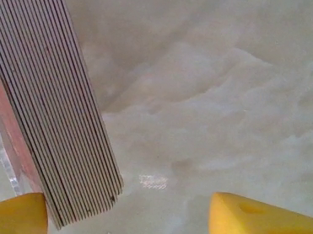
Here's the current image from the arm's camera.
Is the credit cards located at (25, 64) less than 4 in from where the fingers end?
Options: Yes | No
Yes

